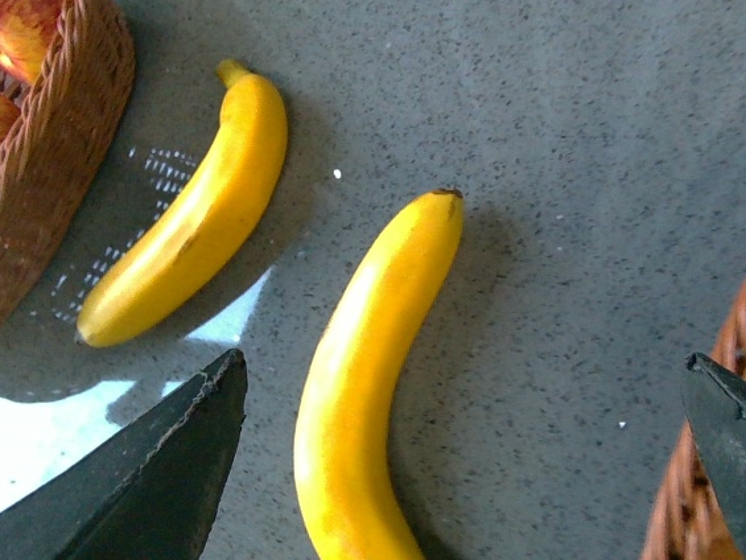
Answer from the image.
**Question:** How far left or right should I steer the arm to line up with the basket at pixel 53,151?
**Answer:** 22.0 cm left.

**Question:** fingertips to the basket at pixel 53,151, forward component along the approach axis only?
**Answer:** About 21.1 cm.

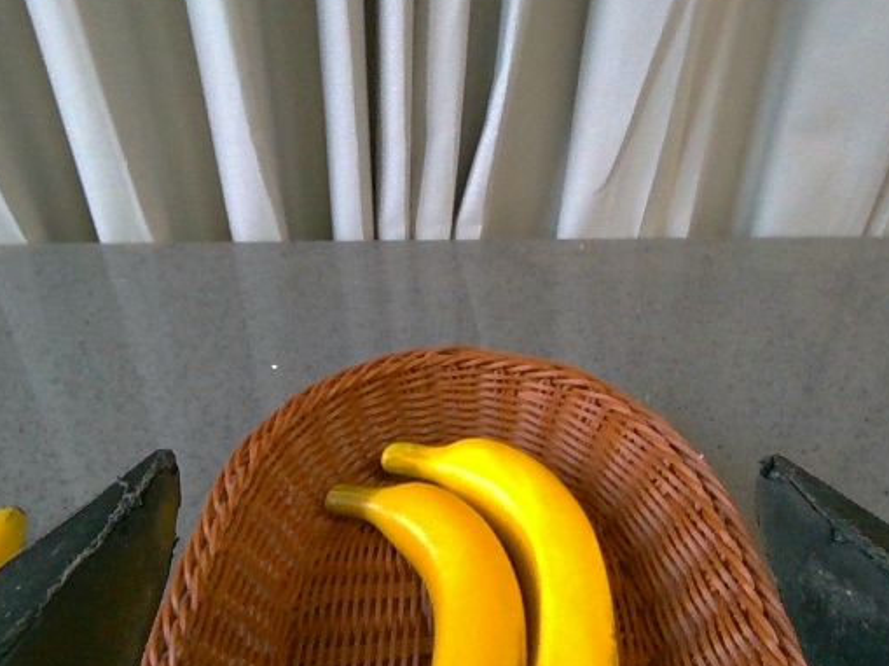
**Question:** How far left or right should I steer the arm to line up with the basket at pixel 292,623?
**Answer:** 6.3 cm left.

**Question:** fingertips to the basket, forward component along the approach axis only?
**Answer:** About 13.2 cm.

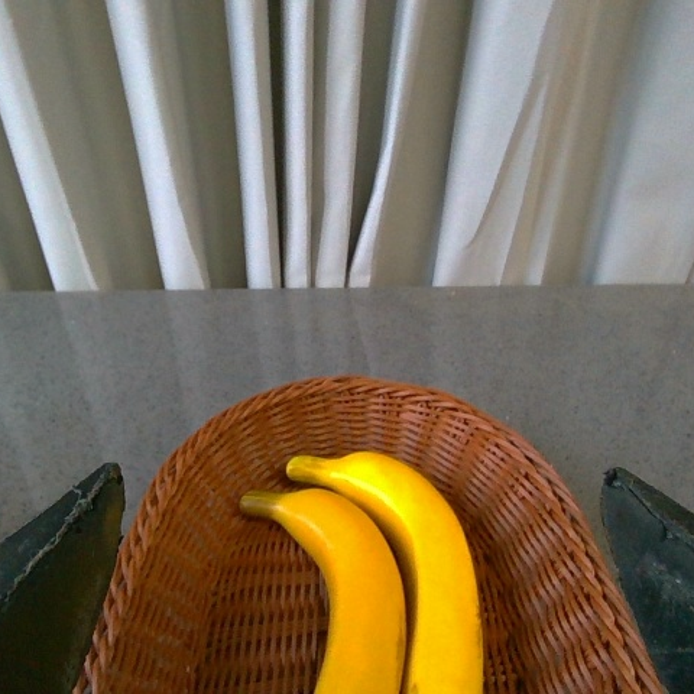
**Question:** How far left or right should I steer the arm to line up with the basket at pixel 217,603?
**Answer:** 6.3 cm left.

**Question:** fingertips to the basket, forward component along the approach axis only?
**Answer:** About 13.3 cm.

